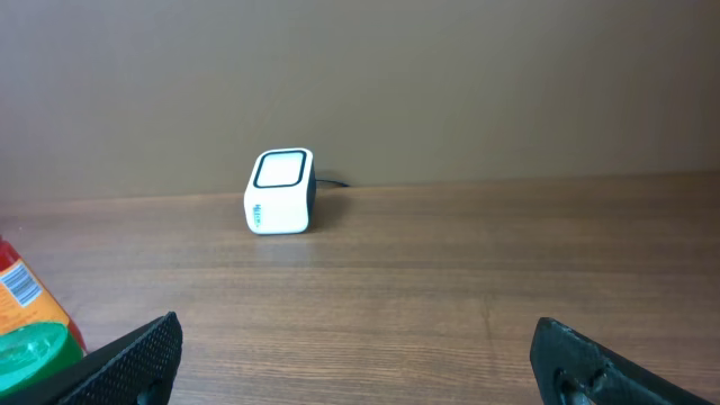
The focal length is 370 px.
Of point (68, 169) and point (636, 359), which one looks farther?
point (68, 169)

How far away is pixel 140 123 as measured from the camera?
63.7cm

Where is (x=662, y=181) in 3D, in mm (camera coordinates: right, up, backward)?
(467, 30, -552)

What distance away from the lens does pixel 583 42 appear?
1.660 ft

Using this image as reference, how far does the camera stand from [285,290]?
1.336 feet

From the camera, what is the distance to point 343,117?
593 millimetres

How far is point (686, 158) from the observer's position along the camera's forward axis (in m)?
0.560

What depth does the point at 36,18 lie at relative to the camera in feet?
1.887

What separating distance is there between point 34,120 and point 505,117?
2.699 feet

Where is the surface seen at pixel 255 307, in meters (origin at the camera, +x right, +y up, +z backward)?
(-0.107, -0.113, -0.387)

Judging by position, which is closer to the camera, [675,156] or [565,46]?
[565,46]

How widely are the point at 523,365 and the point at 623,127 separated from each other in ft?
1.469

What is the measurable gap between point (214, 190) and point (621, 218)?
647 millimetres

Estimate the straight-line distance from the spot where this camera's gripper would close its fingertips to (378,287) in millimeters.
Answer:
310

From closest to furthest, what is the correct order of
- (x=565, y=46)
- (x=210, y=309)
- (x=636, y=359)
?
(x=636, y=359) → (x=210, y=309) → (x=565, y=46)

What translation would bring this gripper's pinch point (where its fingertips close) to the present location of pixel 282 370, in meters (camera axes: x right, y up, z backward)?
(-0.063, -0.110, -0.216)

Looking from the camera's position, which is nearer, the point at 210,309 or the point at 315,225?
the point at 210,309

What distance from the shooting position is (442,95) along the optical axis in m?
0.560

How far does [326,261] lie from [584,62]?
1.506ft

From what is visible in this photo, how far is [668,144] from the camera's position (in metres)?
0.554

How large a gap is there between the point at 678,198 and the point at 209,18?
0.725 meters

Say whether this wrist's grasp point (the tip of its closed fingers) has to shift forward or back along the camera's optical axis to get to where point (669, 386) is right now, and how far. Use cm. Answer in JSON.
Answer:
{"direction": "back", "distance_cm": 3.4}

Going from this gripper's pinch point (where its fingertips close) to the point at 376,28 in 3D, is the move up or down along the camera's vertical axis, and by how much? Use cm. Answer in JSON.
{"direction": "up", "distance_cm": 28.6}

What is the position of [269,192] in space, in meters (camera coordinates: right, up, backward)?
(-0.120, 0.012, -0.505)

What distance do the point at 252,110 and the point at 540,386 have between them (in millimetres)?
592

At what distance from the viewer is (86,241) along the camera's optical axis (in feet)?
1.845

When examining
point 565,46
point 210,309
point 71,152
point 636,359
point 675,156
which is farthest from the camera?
point 71,152
